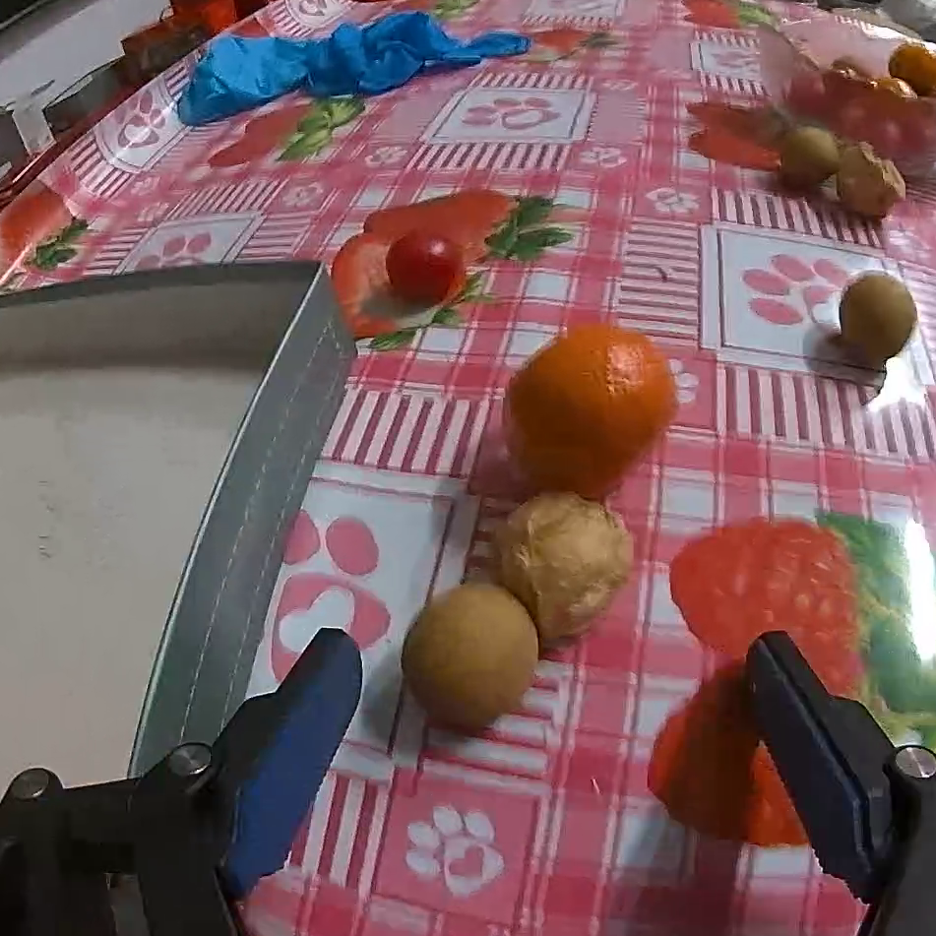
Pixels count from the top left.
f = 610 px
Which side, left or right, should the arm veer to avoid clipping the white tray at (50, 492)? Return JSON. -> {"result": "right"}
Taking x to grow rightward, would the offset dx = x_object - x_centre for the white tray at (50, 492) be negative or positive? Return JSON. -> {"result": "negative"}
